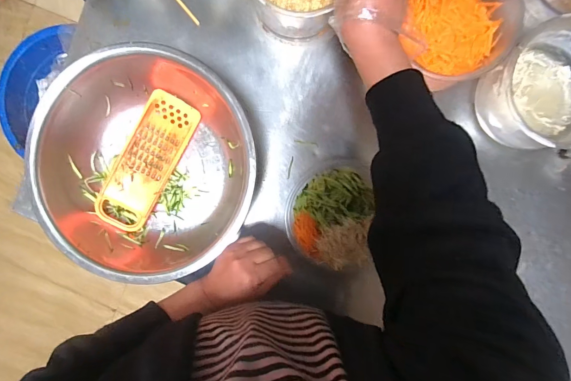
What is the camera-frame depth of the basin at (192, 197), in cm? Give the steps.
Edge pixels: (141, 44), (141, 285)
Actual span parallel to the image plane ≈ 38.1 cm
Span in the image = 285 − 44 = 241 px
Focal length ≈ 330 px
Depth = focal length × actual span / span in the image = 330 × 38.1 / 241 = 52.2 cm
